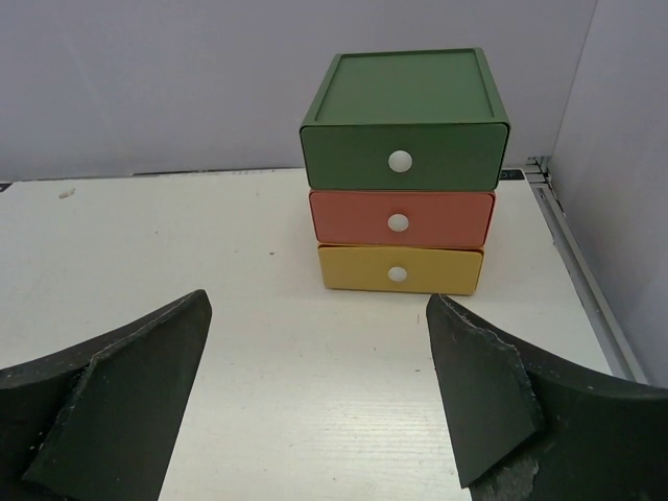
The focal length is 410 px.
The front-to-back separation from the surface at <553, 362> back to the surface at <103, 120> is 67.9 cm.
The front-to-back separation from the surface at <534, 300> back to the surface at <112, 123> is 29.1 cm.
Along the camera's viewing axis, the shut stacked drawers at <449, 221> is 41.4 cm out.
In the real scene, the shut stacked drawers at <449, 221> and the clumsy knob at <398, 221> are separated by 5.1 cm, point to point.
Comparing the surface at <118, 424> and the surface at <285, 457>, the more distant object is the surface at <285, 457>.
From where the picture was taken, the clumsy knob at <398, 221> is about 42.2 cm away.
